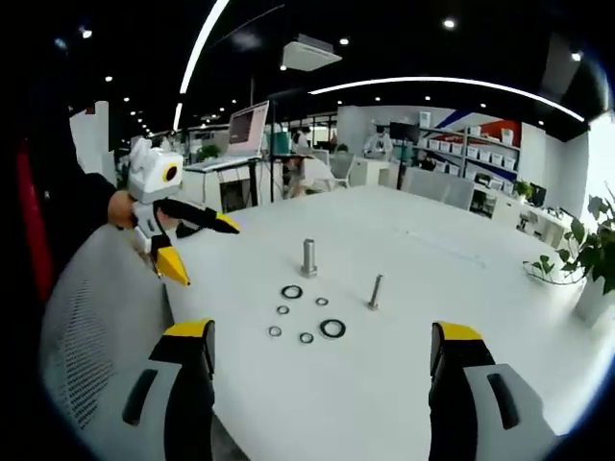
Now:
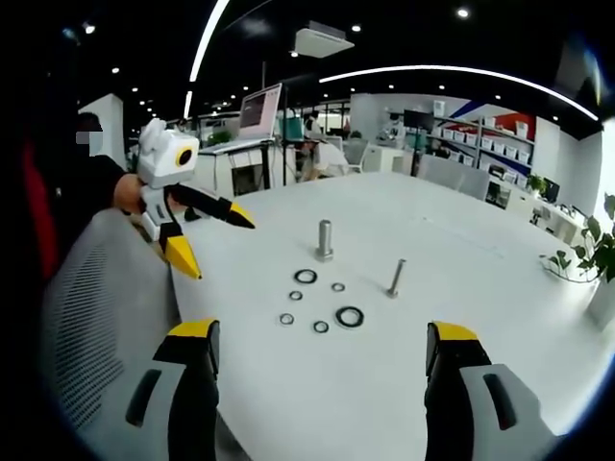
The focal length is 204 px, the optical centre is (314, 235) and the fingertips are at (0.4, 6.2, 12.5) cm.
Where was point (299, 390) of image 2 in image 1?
[287, 397]
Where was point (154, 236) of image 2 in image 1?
[145, 248]
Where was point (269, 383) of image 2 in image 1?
[259, 391]
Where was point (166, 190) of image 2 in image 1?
[156, 205]
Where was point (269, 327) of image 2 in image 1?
[258, 339]
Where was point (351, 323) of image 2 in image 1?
[334, 334]
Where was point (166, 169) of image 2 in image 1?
[155, 185]
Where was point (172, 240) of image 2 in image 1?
[162, 251]
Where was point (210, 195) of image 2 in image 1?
[197, 206]
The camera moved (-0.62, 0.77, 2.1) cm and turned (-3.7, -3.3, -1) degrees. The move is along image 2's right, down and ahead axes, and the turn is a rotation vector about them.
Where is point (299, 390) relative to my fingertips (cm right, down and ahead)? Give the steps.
In image 1: (287, 397)
Lens distortion: too large to triangulate
Depth ≈ 14.9 cm
Right of the camera ≈ -1.4 cm
Down from the camera ≈ 14.5 cm
From the fingertips = (right, down, depth) - fingertips = (-1.4, 14.5, 14.9) - (0.4, 6.2, 12.5) = (-1.8, 8.3, 2.4) cm
Would the fingertips close on that exact spot? no
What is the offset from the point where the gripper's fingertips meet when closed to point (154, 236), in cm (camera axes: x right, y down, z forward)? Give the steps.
In image 1: (145, 248)
Lens distortion: too large to triangulate
Depth ≈ 16.5 cm
Right of the camera ≈ -16.8 cm
Down from the camera ≈ 0.2 cm
From the fingertips = (right, down, depth) - fingertips = (-16.8, 0.2, 16.5) - (0.4, 6.2, 12.5) = (-17.2, -6.0, 4.0) cm
Would the fingertips close on that exact spot? no
